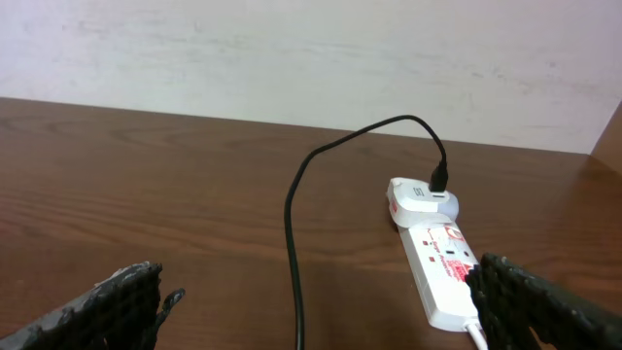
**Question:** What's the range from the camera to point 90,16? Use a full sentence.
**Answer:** The distance between the lens and point 90,16 is 534 mm.

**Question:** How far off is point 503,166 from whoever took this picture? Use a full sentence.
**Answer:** The z-distance from the camera to point 503,166 is 541 mm.

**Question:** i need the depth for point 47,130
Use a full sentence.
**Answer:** The estimated depth of point 47,130 from the camera is 519 mm.

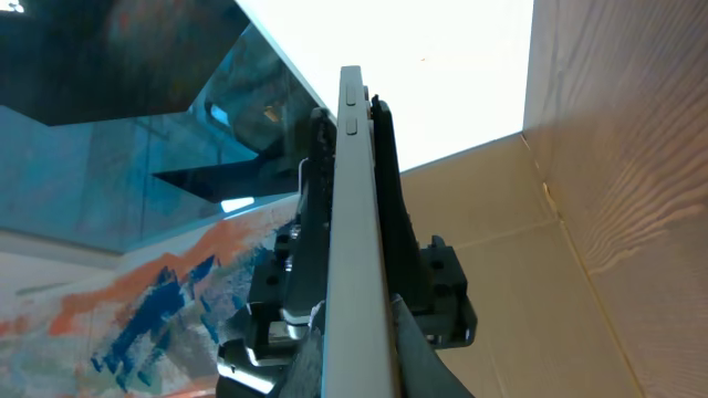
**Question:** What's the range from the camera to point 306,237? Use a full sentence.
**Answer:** The distance between the lens and point 306,237 is 133 mm.

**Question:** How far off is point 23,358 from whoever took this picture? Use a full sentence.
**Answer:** The z-distance from the camera to point 23,358 is 1071 mm.

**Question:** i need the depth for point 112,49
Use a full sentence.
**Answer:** The estimated depth of point 112,49 from the camera is 522 mm.

